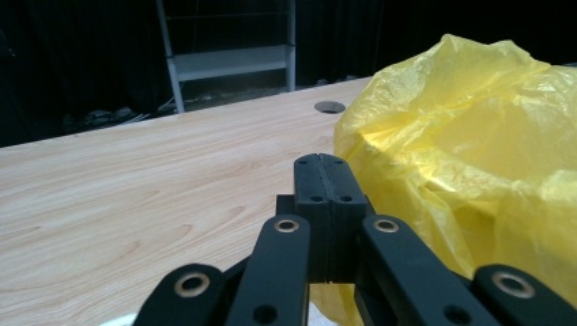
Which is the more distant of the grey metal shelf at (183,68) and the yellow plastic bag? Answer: the grey metal shelf
